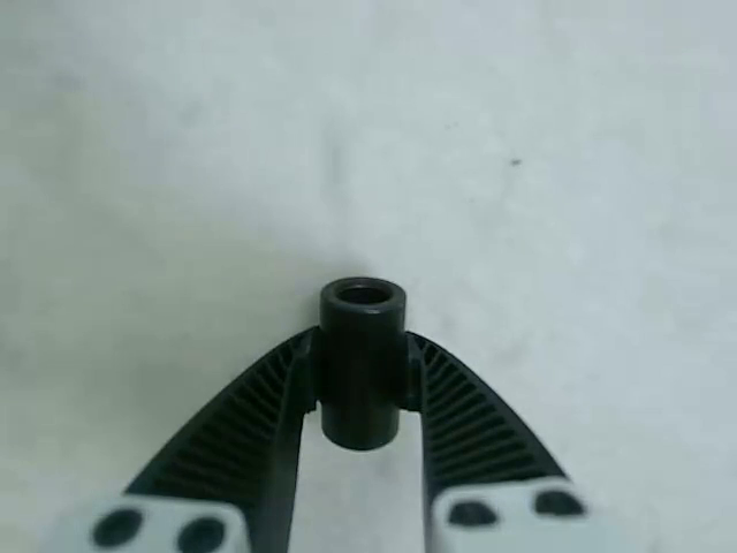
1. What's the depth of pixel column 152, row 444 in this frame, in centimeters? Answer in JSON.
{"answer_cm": 15.8}
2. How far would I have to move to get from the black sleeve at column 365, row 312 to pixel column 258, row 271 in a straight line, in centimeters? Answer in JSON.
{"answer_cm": 4.1}
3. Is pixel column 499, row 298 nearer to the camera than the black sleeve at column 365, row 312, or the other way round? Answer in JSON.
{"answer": "black sleeve at column 365, row 312"}
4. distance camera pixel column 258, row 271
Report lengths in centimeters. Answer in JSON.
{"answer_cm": 14.5}
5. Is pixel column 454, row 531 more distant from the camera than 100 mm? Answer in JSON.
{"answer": false}
